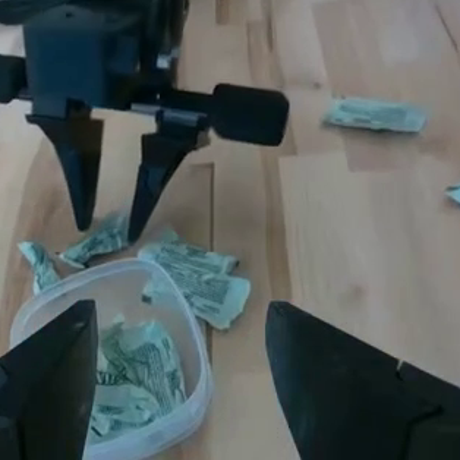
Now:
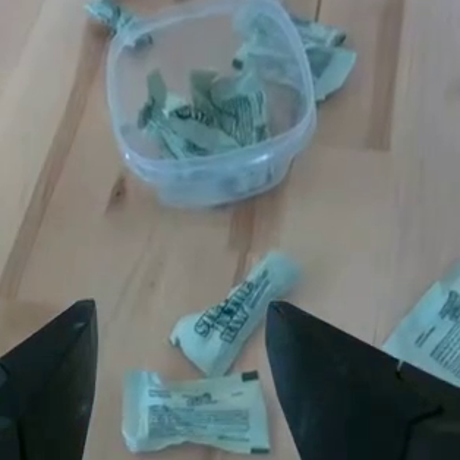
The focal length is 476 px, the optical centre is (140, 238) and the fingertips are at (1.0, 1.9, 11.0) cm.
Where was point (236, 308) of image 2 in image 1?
out of view
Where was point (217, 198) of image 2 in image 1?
[146, 451]
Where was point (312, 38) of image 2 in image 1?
[210, 267]
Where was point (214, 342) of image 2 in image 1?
out of view
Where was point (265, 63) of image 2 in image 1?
[166, 310]
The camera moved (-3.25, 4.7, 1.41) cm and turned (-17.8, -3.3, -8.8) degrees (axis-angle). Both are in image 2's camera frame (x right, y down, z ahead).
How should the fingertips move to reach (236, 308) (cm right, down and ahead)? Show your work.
Match in image 1: out of view, so can't triangulate
Depth ≈ 20.4 cm
Right of the camera = (x - centre x) * depth / focal length = (236 - 140) * 20.4 / 476 = 4.1 cm
Down from the camera = (y - centre y) * depth / focal length = (308 - 238) * 20.4 / 476 = 3.0 cm
Offset = (right, down, depth) - fingertips = (4.1, 3.0, 20.4) - (1.0, 1.9, 11.0) = (3.1, 1.1, 9.4) cm
Would the fingertips close on that exact spot? no
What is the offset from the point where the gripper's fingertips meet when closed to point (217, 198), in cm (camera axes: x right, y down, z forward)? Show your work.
Match in image 1: (146, 451)
Lens distortion: small
With the camera's turn undone = (146, 451) rotated by (17.8, 3.3, 8.8) degrees = (153, 292)
Parallax in y = 292 - 198 = 94 px
Pixels from centre = 292 - 238 = 54 px
Depth = (focal length * move down - pixels from centre * move ahead) / parallax = (476 * 4.7 - 54 * 1.41) / 94 = (2237.2 - 76.14) / 94 = 2161.06 / 94 = 23.0 cm
Right of the camera = (x - centre x) * depth / focal length = (217 - 140) * 23.0 / 476 = 3.7 cm
Down from the camera = (y - centre y) * depth / focal length = (198 - 238) * 23.0 / 476 = -1.9 cm
Offset = (right, down, depth) - fingertips = (3.7, -1.9, 23.0) - (1.0, 1.9, 11.0) = (2.7, -3.8, 12.0) cm
Would the fingertips close on that exact spot? no
